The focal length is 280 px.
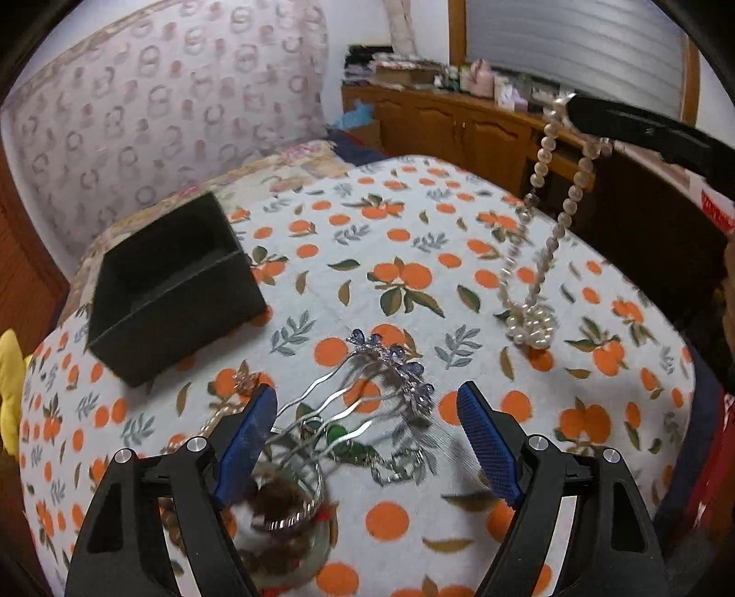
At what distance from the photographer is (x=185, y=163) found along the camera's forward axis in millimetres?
1425

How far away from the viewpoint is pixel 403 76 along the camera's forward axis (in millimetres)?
1227

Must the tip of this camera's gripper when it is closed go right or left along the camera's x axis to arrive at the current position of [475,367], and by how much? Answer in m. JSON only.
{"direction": "right", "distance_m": 0.066}

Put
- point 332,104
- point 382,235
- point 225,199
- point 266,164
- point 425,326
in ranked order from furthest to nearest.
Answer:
1. point 332,104
2. point 266,164
3. point 225,199
4. point 382,235
5. point 425,326

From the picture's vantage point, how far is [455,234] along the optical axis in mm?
246

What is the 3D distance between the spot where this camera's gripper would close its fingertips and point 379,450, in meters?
0.037

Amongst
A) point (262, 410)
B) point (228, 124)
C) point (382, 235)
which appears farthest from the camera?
point (228, 124)

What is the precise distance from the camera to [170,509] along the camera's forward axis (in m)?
0.096

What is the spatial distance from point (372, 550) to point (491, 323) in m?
0.158

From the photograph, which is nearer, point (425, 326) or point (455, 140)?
point (425, 326)

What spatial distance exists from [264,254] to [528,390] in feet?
0.768

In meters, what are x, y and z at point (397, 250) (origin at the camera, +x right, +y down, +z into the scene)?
(0.026, -0.052, 0.232)

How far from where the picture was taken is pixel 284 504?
0.106 meters

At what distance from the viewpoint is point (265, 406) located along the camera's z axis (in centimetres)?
10.2

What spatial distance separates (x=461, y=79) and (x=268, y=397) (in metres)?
1.938

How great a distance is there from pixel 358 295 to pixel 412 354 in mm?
60

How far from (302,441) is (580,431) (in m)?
0.167

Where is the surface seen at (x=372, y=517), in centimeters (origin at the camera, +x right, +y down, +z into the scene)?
(0.3, 10.0, 11.2)

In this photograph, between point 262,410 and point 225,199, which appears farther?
point 225,199

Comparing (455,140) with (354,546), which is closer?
(354,546)

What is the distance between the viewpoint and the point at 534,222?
10.36 inches

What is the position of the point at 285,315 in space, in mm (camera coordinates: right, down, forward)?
(-58, 2, 193)

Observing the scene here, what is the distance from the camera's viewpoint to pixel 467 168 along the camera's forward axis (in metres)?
1.278

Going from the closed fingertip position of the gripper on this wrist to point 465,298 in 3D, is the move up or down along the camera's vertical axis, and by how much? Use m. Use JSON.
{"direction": "up", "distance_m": 0.045}

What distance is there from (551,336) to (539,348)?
1.7 cm

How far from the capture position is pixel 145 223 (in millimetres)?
896

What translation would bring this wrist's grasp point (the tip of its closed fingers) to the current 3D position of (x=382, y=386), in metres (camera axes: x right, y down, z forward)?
(0.009, 0.008, 0.027)
